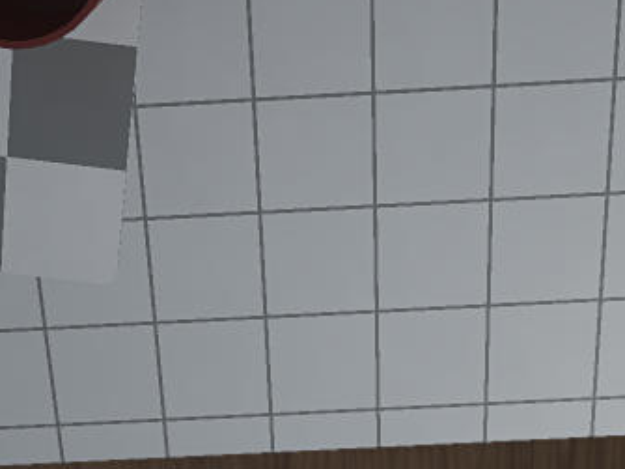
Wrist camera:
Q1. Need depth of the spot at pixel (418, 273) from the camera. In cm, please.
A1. 50 cm.

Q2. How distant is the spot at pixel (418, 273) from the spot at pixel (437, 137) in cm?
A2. 7 cm.

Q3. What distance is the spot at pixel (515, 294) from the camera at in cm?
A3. 51 cm.

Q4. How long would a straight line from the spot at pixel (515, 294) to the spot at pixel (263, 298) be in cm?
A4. 12 cm.

